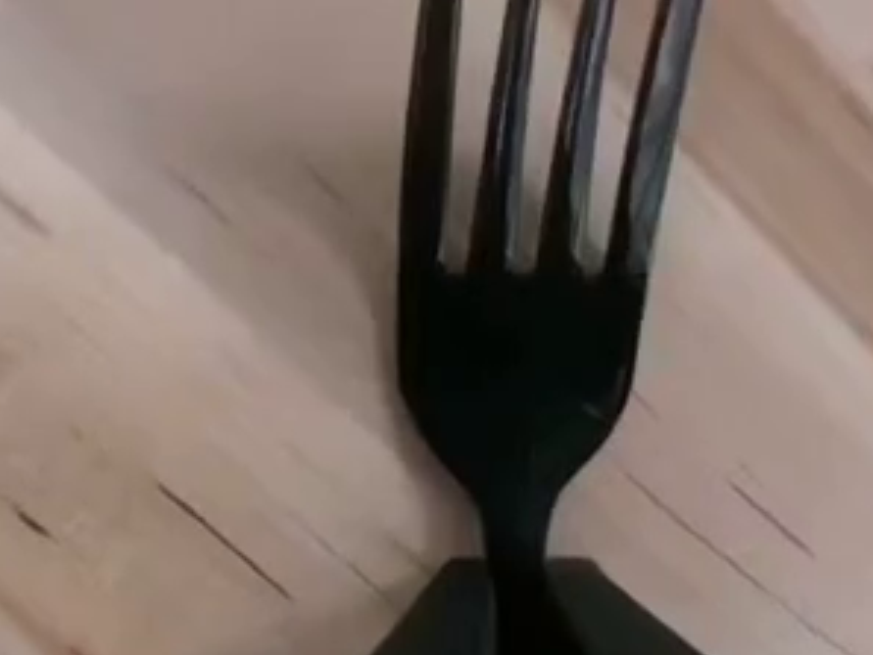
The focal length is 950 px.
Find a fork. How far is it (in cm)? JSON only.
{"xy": [521, 327], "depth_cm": 8.4}
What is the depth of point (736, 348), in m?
0.083
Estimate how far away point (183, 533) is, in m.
0.083
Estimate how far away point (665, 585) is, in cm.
9.0
